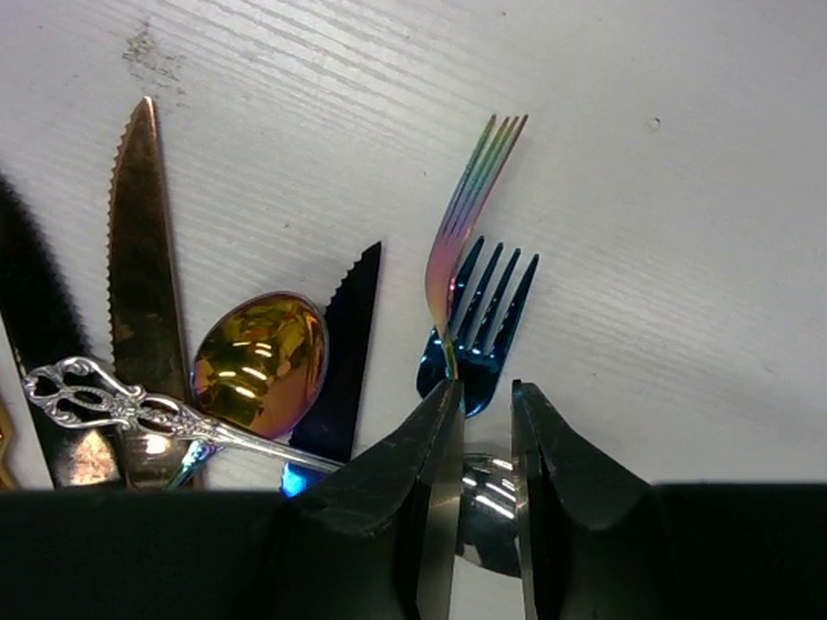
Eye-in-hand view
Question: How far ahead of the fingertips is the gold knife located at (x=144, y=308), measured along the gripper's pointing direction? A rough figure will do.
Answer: roughly 3cm

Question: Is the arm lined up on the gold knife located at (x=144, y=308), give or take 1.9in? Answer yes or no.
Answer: no

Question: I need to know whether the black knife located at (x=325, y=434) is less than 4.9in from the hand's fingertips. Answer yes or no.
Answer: yes

